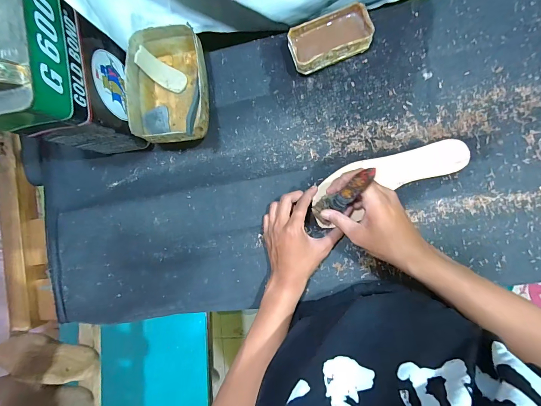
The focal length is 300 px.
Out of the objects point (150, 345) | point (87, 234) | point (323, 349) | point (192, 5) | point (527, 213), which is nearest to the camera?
point (323, 349)

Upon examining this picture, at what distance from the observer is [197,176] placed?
0.552m

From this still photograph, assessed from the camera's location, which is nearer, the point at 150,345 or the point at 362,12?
the point at 362,12

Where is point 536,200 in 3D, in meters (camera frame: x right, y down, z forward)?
(0.400, -0.004, 0.444)

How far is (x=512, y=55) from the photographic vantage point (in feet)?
1.527

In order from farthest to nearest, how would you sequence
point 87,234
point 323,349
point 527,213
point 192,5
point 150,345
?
point 150,345 > point 192,5 > point 87,234 > point 527,213 > point 323,349

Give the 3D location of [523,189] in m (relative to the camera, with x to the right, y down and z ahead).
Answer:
(0.382, -0.020, 0.446)

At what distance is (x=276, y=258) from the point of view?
457mm

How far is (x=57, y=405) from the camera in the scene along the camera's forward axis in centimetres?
53.2

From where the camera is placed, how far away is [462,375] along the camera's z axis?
0.771ft

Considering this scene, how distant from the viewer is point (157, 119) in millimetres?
518

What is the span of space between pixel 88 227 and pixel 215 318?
2.962 feet

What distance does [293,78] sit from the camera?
1.652 feet

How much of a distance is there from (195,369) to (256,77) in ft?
2.455

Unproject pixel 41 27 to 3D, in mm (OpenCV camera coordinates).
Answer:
(-253, -193, 326)

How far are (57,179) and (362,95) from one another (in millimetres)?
585

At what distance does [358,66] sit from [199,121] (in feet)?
0.906

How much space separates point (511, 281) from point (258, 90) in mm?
498

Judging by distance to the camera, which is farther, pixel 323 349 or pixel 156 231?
pixel 156 231

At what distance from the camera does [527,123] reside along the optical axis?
0.456 metres

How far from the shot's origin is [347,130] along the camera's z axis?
0.513 metres

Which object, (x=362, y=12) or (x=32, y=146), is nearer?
(x=362, y=12)

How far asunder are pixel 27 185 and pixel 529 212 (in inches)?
34.65
